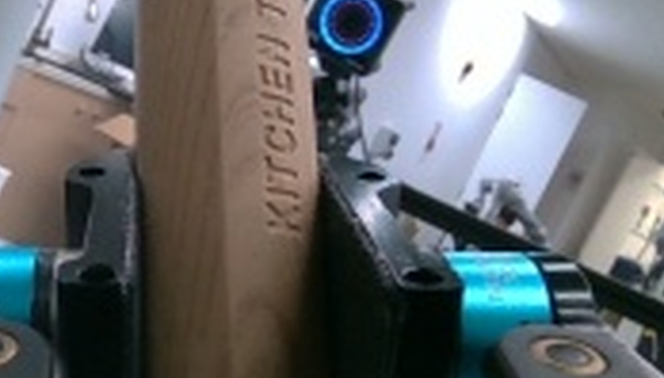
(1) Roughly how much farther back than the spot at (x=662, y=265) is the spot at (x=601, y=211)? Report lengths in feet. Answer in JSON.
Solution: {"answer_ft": 9.6}
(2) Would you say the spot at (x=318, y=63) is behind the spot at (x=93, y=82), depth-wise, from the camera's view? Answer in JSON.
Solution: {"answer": false}
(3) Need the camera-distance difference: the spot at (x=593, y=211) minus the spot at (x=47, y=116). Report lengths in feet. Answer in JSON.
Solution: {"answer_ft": 10.1}
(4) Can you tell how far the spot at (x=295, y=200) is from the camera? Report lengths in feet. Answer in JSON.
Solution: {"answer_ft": 0.3}
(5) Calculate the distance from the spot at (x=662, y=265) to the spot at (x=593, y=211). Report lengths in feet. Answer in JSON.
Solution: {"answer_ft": 9.9}
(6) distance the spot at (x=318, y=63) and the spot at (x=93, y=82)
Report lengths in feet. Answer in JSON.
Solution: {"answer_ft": 8.2}
